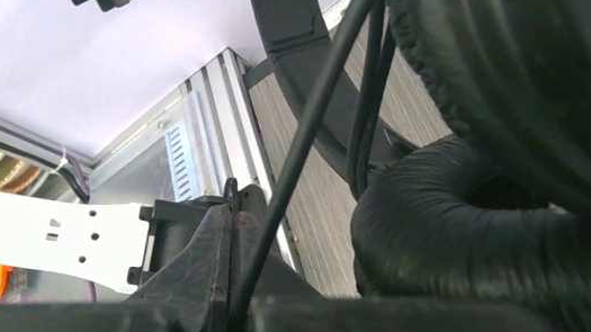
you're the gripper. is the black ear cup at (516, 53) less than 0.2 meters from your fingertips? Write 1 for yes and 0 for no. 1
